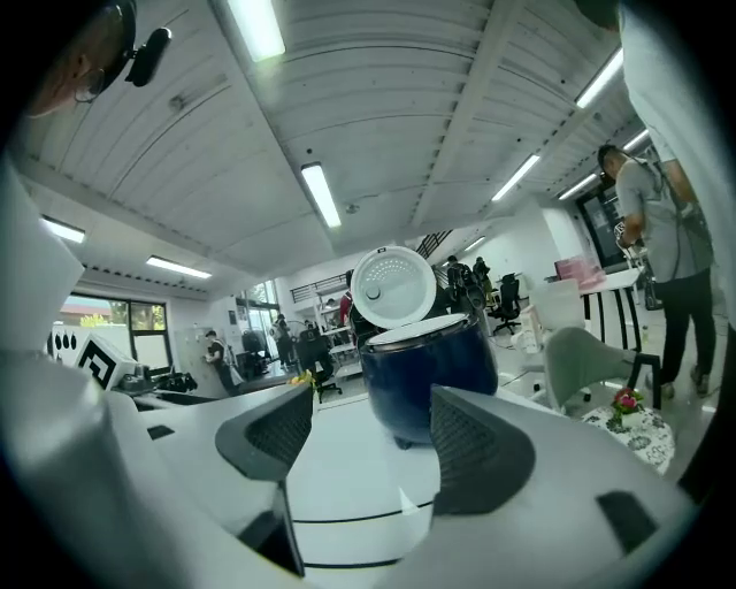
Along the optical axis, pixel (x=353, y=392) is offset behind the cooker at (x=428, y=366) by 2.28m.
The range from the camera to pixel (x=299, y=354) is 2.43m.
Of pixel (x=411, y=403) and pixel (x=338, y=414), the one sitting further away is pixel (x=338, y=414).
The picture puts pixel (x=305, y=145) at a depth of 1.39m.
The camera is separated from pixel (x=447, y=154) by 1.87m.
The segment joining the cooker at (x=428, y=366) and pixel (x=305, y=145) has a length of 2.17m.
